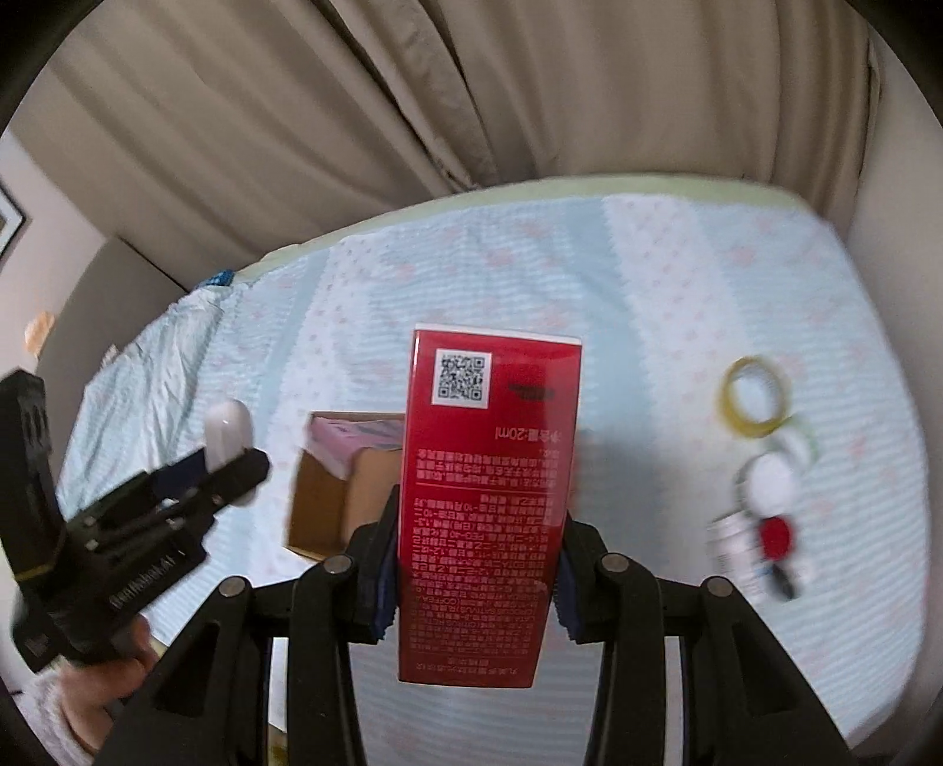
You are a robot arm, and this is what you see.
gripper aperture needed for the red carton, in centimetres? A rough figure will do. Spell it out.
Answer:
Four centimetres.
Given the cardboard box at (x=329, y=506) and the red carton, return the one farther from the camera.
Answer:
The cardboard box.
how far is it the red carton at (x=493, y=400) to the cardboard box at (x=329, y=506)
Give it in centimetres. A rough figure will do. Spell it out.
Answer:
Forty-one centimetres.
